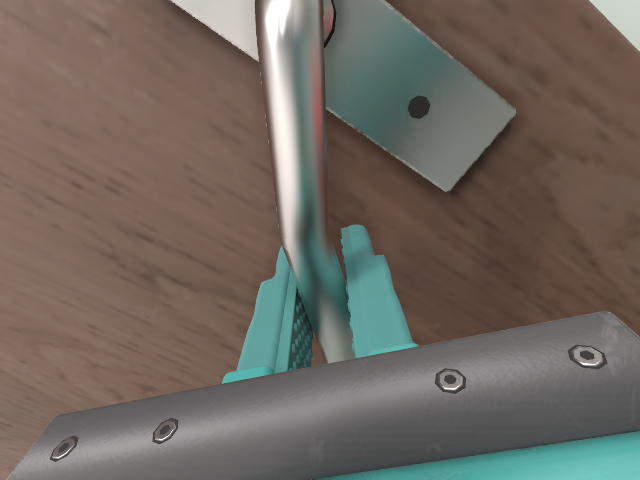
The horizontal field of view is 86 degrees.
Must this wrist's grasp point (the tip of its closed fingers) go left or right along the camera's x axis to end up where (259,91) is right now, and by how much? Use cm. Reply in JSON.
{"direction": "left", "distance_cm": 2.8}

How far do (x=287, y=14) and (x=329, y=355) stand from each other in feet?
0.335

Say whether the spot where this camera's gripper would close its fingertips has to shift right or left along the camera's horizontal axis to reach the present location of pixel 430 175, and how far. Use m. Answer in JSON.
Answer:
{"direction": "right", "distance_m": 0.045}

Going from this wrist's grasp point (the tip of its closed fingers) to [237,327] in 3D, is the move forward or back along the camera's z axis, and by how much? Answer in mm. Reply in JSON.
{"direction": "forward", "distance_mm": 41}

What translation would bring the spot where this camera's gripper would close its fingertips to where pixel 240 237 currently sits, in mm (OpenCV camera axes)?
(-42, -6, 16)

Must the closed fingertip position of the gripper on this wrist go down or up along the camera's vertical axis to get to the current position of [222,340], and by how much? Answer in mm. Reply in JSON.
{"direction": "down", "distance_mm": 53}

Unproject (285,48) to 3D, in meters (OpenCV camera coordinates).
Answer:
(-0.007, -0.041, 0.074)

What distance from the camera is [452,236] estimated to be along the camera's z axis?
0.547 feet

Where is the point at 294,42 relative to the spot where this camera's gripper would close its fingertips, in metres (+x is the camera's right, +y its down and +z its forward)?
(-0.009, -0.048, -0.079)

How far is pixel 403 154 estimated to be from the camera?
0.144 metres

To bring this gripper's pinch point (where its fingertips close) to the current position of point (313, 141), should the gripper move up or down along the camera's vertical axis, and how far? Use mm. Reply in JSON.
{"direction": "up", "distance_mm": 30}

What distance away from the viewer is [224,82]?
137 mm

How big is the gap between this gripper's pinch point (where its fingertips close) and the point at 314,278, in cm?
5.1

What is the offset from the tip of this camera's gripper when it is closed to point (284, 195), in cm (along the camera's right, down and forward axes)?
(-1.3, -1.7, -6.2)

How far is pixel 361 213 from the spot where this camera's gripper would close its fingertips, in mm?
26

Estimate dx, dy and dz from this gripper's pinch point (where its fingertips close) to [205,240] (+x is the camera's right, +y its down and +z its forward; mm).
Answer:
(-60, -5, 16)

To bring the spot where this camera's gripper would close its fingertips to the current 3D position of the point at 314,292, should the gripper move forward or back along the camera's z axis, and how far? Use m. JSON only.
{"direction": "back", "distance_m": 0.048}

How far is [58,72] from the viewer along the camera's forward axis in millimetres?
136
